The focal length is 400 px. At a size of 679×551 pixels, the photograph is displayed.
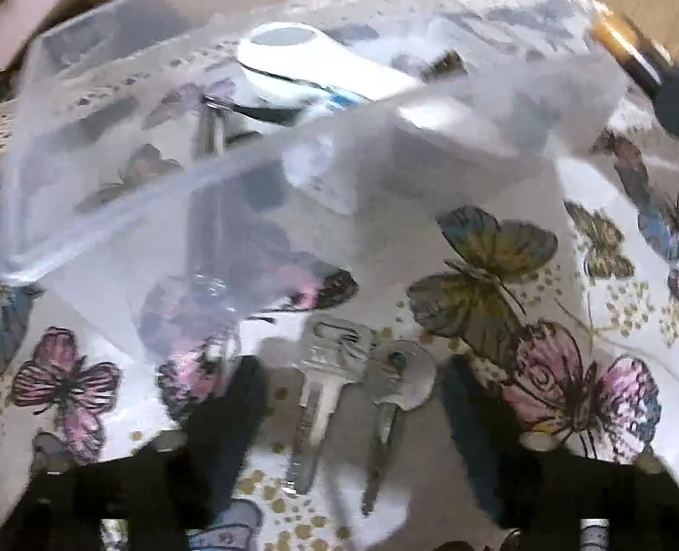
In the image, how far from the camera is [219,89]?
205 millimetres

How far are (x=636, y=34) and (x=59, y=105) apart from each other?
259 mm

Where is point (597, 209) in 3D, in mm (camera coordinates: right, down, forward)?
(130, -33, 169)

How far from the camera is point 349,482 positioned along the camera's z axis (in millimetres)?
110

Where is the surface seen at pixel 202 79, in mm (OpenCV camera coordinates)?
(-85, -119, 212)

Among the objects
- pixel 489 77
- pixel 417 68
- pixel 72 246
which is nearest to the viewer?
pixel 72 246

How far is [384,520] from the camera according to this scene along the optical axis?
10.4cm

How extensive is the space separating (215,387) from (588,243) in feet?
0.551

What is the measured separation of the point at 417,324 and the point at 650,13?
0.365 meters

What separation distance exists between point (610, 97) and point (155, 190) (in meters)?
0.203

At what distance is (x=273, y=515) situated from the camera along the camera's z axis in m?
0.104

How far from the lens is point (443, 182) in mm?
133

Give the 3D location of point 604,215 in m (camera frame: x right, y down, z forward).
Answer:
(0.134, -0.030, 0.168)

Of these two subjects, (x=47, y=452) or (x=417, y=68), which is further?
(x=417, y=68)

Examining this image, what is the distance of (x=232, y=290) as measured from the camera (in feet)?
0.380

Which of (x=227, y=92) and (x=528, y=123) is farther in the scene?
(x=227, y=92)

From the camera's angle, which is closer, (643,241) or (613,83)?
(613,83)

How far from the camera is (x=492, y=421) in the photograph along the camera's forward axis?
0.277 ft

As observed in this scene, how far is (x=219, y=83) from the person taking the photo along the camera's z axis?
0.209 metres

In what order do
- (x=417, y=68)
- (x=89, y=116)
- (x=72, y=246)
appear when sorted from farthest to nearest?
(x=417, y=68), (x=89, y=116), (x=72, y=246)

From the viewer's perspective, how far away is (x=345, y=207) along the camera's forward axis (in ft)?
0.373

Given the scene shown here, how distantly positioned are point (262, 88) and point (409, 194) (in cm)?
10.6

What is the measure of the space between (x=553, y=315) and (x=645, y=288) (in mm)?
61
